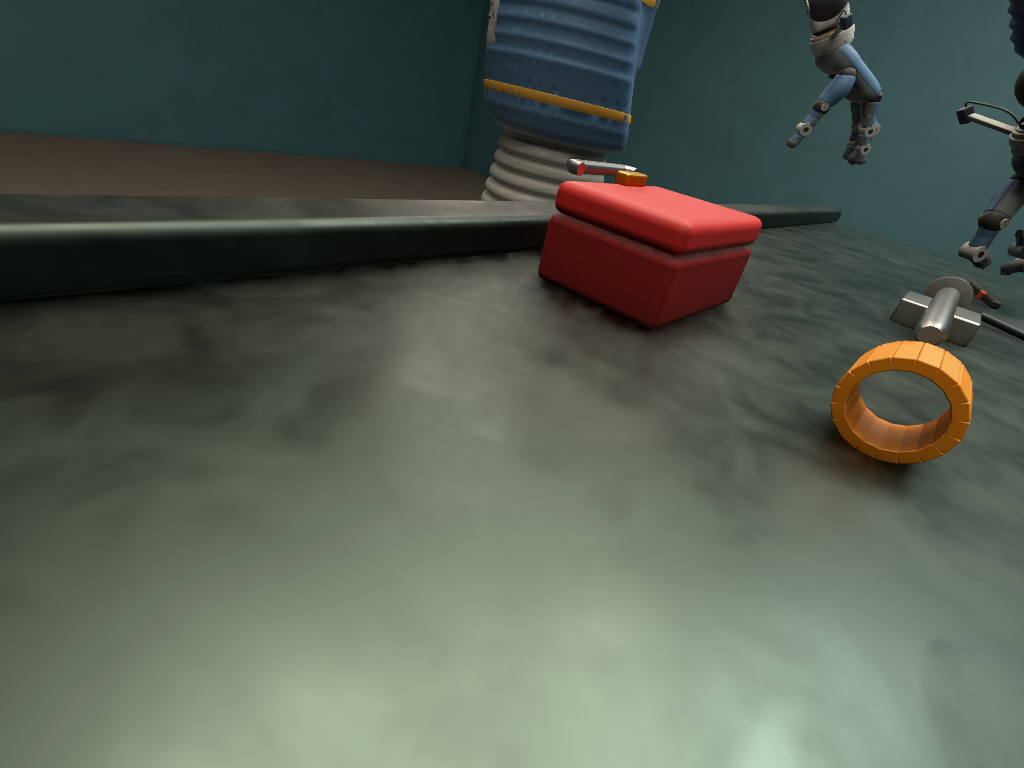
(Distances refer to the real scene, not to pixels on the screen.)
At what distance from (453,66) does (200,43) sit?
112.92 inches

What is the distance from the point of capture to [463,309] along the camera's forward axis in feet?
1.222

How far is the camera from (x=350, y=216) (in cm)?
38.0

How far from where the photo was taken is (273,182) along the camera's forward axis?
4.083 meters

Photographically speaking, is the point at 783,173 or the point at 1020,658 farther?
the point at 783,173

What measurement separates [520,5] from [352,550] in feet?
4.076

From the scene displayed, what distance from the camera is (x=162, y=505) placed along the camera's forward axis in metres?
0.171

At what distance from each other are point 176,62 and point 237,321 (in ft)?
18.084

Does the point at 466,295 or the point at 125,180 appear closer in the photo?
the point at 466,295

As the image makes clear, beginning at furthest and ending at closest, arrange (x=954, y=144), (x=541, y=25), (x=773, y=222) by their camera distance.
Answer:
(x=954, y=144) → (x=773, y=222) → (x=541, y=25)

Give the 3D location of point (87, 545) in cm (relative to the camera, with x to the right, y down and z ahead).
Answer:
(-12.9, 4.9, 15.3)

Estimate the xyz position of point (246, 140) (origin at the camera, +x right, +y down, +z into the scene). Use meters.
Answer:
(-2.609, -2.393, 4.919)

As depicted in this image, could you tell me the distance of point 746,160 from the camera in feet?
15.135

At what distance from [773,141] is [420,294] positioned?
202.47 inches

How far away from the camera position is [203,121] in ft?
15.077

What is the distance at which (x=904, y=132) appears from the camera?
3846 millimetres

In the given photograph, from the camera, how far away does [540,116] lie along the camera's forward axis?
3.755 feet

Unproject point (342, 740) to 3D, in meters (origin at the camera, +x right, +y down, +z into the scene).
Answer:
(-0.042, 0.087, 0.123)

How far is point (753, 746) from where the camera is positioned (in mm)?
141

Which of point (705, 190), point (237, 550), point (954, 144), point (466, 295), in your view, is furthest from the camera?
point (705, 190)

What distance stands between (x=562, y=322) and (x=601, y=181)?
1.079 metres

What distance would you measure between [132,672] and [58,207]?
274 mm

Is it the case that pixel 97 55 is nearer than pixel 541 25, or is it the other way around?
pixel 541 25
